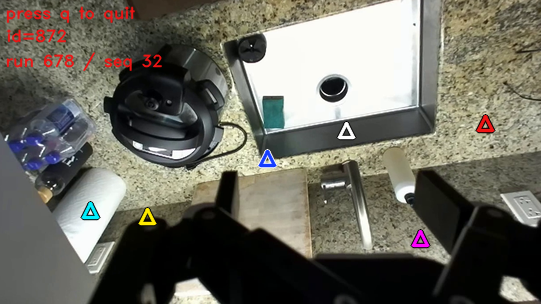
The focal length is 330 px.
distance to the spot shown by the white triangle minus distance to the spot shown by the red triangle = 16 cm
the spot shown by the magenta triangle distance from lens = 85 cm
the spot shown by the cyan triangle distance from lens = 96 cm
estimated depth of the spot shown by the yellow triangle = 114 cm
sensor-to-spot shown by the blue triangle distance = 106 cm
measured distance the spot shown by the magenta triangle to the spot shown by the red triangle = 37 cm
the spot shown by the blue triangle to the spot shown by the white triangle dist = 27 cm
